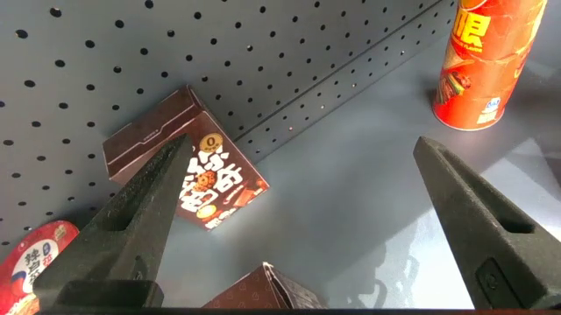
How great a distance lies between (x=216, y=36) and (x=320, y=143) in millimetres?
177

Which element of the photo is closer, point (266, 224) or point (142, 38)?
point (142, 38)

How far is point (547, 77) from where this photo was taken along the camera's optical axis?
314 mm

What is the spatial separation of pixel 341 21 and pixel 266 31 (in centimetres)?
8.6

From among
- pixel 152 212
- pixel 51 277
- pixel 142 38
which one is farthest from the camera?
pixel 142 38

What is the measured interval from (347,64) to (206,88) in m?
0.17

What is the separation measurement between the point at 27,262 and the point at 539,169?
0.48 meters

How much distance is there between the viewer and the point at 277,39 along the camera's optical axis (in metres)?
0.28

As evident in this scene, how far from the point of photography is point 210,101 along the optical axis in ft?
0.95

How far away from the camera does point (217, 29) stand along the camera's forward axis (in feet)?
0.80

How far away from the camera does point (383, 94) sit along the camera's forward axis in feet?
1.22

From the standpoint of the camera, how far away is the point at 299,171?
1.154 ft

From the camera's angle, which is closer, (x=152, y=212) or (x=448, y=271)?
(x=152, y=212)

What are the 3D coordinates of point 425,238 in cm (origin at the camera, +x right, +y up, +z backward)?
(13.6, -7.3, -26.9)

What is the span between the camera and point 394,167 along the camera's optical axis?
31.5cm

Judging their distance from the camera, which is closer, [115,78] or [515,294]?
[515,294]

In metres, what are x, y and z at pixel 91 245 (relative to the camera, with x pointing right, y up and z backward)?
(-0.048, -0.022, -0.074)

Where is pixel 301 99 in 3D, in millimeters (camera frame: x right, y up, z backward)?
(27, 73, -345)

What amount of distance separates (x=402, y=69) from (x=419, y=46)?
0.118 feet

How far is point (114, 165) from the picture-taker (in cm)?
22.8

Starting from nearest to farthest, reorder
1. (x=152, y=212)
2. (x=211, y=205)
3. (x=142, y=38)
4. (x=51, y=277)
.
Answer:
(x=51, y=277)
(x=152, y=212)
(x=142, y=38)
(x=211, y=205)

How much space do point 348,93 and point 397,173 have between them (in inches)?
4.95

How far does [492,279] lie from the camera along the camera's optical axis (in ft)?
0.26
